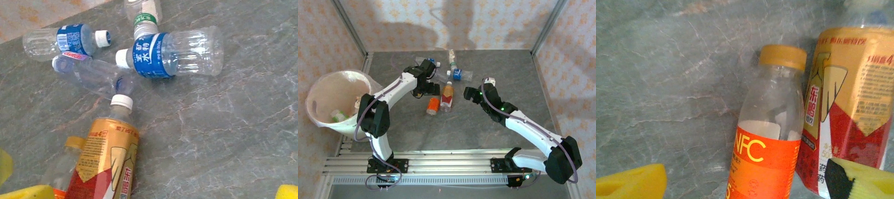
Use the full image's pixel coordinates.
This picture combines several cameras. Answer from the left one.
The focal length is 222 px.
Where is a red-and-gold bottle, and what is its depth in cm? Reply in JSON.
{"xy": [102, 188], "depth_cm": 24.0}
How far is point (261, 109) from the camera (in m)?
0.272
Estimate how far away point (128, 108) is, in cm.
30.8
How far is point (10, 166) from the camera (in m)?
0.212
